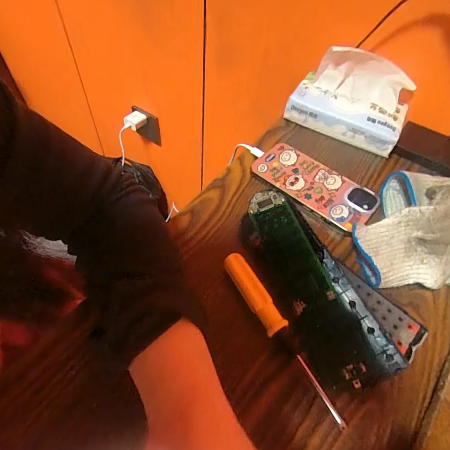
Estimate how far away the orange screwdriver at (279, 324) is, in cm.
26.1
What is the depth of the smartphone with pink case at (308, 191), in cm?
35.8
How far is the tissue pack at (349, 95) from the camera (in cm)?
40.6
